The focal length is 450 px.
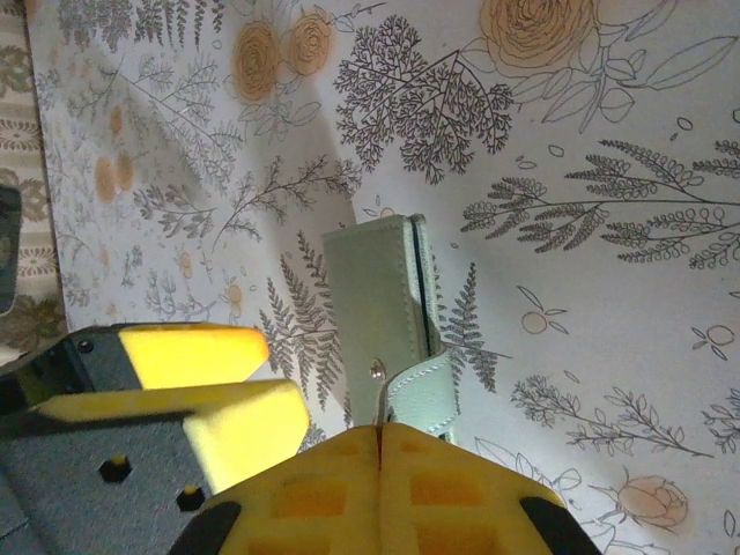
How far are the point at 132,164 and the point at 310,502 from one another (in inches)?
13.28

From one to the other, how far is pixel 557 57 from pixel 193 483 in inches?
6.16

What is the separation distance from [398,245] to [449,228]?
0.140 ft

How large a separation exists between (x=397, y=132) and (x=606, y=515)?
158 millimetres

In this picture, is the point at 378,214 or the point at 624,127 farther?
the point at 378,214

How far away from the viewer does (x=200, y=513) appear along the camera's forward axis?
0.061m

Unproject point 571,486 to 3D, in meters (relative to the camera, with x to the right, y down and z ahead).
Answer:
(0.070, 0.073, 0.157)

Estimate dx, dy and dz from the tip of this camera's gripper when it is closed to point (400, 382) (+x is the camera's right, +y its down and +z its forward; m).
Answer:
(0.005, -0.011, 0.013)

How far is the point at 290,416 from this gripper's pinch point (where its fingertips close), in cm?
3.9

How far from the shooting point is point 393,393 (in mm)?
104

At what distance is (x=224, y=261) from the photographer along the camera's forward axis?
0.275 meters

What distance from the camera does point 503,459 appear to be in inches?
6.78

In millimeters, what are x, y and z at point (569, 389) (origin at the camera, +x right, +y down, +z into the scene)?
(67, 38, 153)

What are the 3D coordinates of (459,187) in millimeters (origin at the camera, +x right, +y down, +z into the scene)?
(32, -33, 169)

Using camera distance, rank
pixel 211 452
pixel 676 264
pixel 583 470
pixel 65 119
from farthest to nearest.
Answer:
pixel 65 119, pixel 583 470, pixel 676 264, pixel 211 452

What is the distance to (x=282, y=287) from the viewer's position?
0.243 meters

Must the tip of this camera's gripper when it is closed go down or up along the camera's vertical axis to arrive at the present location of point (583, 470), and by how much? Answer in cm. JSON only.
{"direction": "down", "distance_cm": 3.0}

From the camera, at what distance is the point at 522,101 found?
0.150 metres

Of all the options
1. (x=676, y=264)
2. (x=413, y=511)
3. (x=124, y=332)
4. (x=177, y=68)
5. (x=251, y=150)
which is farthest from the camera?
(x=177, y=68)

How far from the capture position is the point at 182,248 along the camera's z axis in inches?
12.03

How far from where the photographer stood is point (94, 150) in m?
0.378

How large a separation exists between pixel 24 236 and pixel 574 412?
1.958 feet

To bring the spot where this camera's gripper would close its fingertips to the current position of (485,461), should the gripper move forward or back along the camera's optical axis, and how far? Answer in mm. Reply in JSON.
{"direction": "back", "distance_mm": 20}

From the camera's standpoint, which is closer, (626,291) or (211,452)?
(211,452)

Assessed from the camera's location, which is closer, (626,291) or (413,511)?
(413,511)

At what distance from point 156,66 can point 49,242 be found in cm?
35.0

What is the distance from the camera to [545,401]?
0.159m
